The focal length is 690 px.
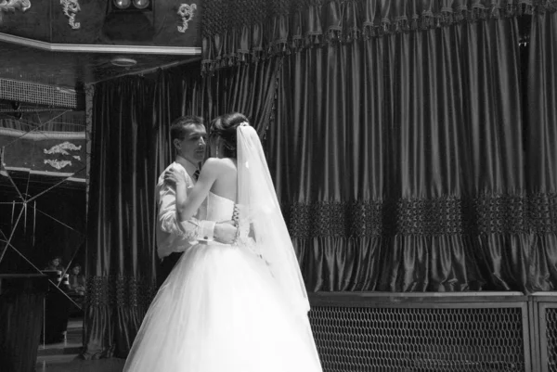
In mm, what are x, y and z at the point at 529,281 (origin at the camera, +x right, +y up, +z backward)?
(1368, -521, -3779)

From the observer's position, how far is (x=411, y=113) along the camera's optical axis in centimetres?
434

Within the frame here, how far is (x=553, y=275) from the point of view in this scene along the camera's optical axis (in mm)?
3795

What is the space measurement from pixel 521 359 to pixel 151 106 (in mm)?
3598

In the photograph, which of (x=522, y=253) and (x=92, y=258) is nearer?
(x=522, y=253)

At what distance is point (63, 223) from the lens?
20.2ft

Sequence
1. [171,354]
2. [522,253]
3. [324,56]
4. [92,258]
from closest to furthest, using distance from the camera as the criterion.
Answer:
[171,354]
[522,253]
[324,56]
[92,258]

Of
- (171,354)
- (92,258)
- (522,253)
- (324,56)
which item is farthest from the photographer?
(92,258)

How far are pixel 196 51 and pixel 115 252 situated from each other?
188 cm

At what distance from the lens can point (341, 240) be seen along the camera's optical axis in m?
4.50

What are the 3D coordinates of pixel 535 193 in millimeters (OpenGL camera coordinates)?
(1423, -41, -3846)

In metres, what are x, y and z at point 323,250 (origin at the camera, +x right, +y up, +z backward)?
(0.29, -0.42, -4.54)

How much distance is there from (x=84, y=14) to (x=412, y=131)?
2.70 m

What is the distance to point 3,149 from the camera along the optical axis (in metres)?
6.04

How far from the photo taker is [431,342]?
4090 mm

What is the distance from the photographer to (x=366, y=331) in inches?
168

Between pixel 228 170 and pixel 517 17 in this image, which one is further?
pixel 517 17

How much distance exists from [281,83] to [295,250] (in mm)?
1205

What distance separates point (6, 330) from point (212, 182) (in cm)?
172

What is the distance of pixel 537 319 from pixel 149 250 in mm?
3169

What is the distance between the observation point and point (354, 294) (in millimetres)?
4258

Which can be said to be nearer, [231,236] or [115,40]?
[231,236]

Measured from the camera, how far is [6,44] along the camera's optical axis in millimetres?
5105
